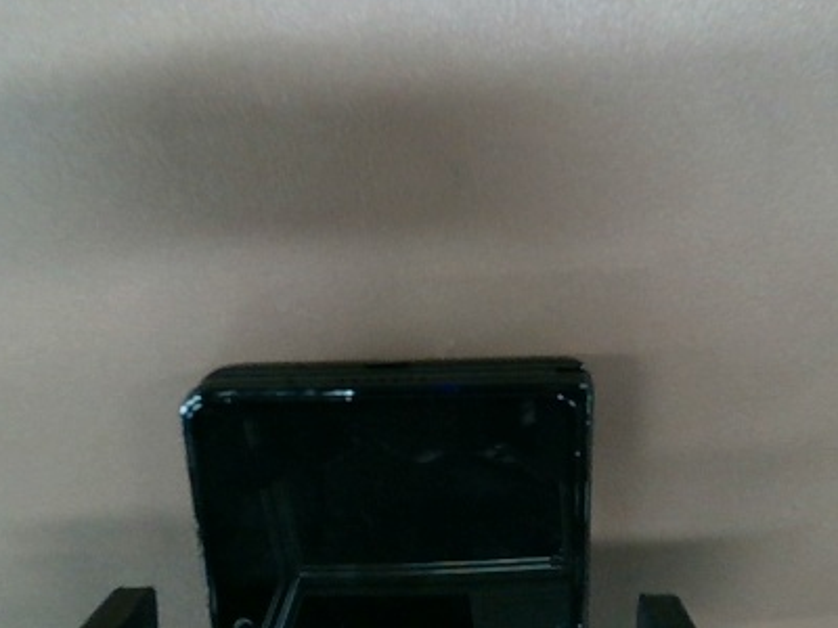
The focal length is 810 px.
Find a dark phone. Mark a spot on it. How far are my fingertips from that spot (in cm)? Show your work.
Where the fingertips would meet: pixel (399, 611), depth ≈ 16.4 cm
Dark phone: pixel (394, 509), depth ≈ 14.5 cm
Forward = object depth - fingertip depth = 14.5 - 16.4 = -1.9 cm
Right of the fingertips ≈ 0.0 cm
Down from the fingertips ≈ -2.6 cm
Distance = √(forward² + right² + down²) = √((-1.9)² + 0.0² + (-2.6)²) = 3.2 cm
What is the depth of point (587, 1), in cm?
12.8
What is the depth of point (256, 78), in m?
0.132
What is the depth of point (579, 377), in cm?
14.1
